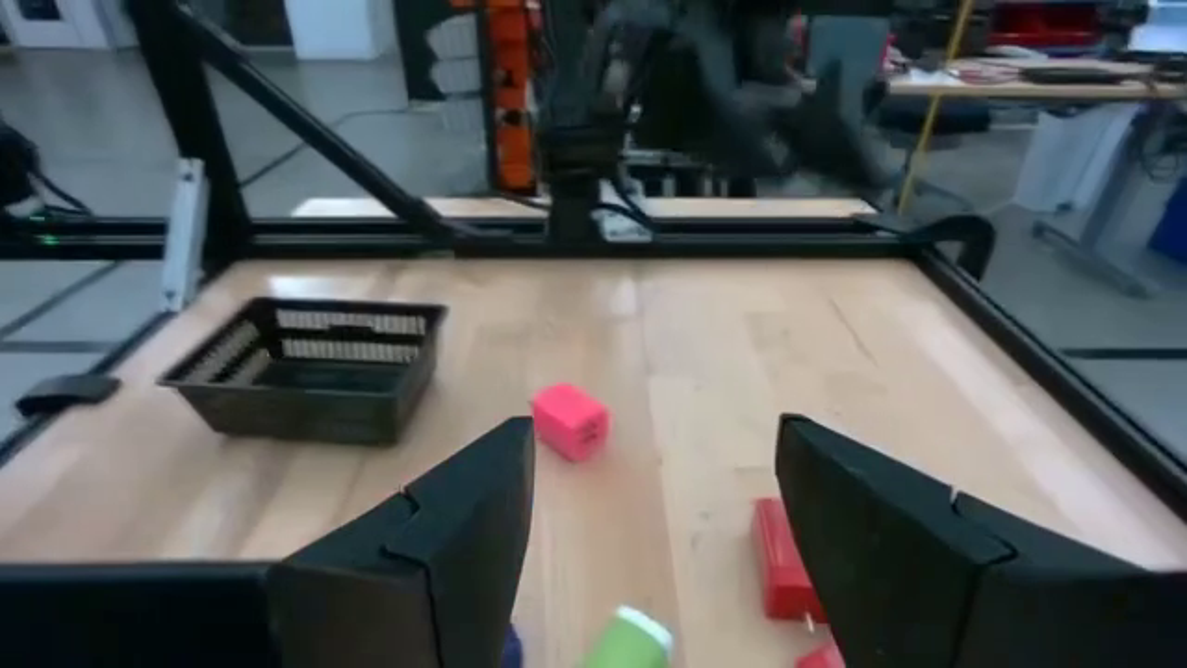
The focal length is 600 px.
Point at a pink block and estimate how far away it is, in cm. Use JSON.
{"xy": [570, 416], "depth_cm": 37.7}
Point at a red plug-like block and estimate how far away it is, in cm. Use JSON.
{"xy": [789, 594], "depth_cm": 28.4}
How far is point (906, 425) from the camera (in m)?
0.414
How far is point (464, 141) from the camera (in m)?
2.687
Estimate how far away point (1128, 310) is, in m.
2.172
